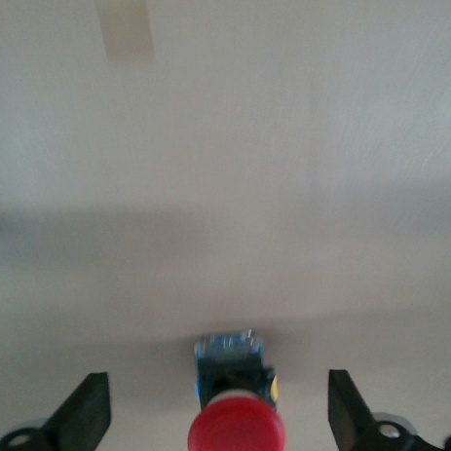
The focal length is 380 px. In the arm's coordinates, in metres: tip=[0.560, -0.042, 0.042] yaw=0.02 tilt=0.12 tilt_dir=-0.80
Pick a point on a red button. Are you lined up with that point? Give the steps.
Red button: at (237, 438)
Spot straight below the gripper: (220, 380)
Offset right in the image ≈ 0.006 m
Offset up in the image ≈ -0.011 m
Image right, in the arm's axes = (cos(yaw), sin(yaw)) = (cos(0.02), sin(0.02)) = (1.000, 0.020)
Image up, in the arm's axes = (-sin(yaw), cos(yaw)) = (-0.020, 1.000)
Move = offset right × image right + offset up × image up = 0.006 × (1.000, 0.020) + (-0.011) × (-0.020, 1.000) = (0.006, -0.011) m
New position = tip + move = (0.560, -0.042) + (0.006, -0.011) = (0.566, -0.053) m
Distance to move = √(0.006² + (-0.011)²) = 0.013 m
Lined up (within 0.02 m)? 0.013 < 0.02, so yes
